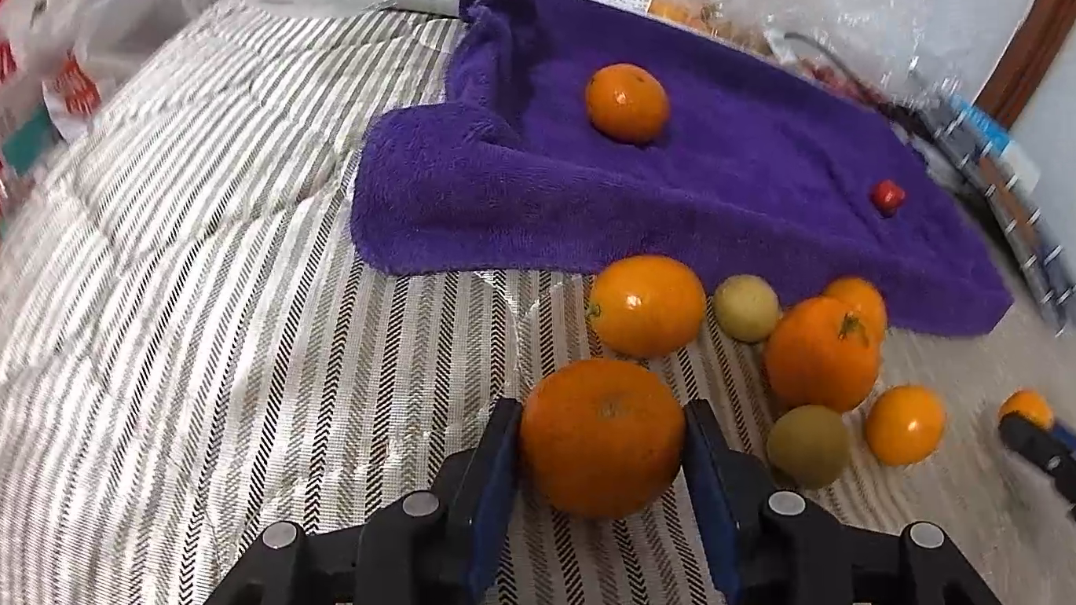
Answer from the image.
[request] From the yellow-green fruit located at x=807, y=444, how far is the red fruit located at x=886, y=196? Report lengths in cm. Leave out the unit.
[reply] 22.3
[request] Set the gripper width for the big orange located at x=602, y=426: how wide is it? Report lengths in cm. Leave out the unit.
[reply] 3.7
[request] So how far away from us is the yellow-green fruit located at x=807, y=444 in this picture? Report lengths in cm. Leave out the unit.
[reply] 12.9
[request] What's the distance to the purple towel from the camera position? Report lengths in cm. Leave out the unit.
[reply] 25.4
